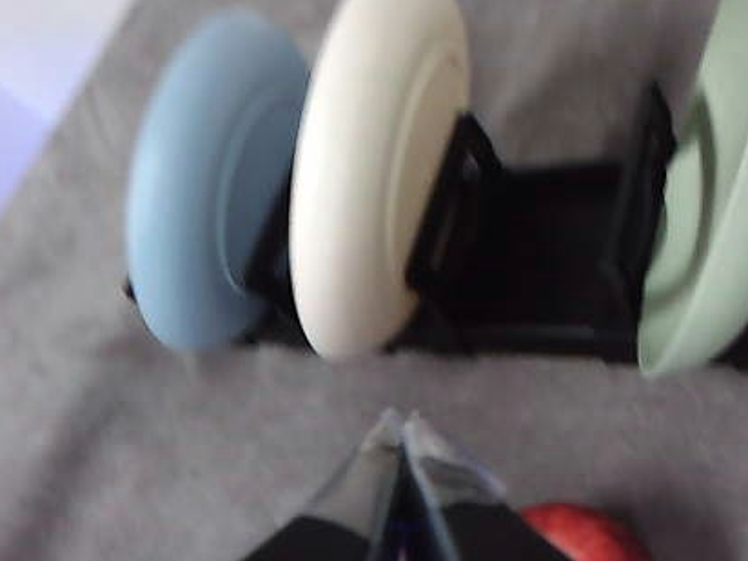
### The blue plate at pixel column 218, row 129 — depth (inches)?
Roughly 16.8 in from the viewpoint.

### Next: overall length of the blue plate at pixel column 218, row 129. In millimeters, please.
Approximately 192 mm.

